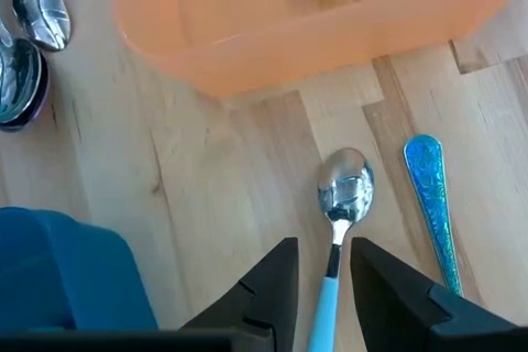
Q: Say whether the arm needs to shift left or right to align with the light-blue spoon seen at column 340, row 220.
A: Right
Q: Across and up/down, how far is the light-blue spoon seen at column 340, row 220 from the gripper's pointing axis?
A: Right by 1.1 cm, then down by 2.3 cm
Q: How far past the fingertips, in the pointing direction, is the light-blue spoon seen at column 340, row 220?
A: 7.7 cm
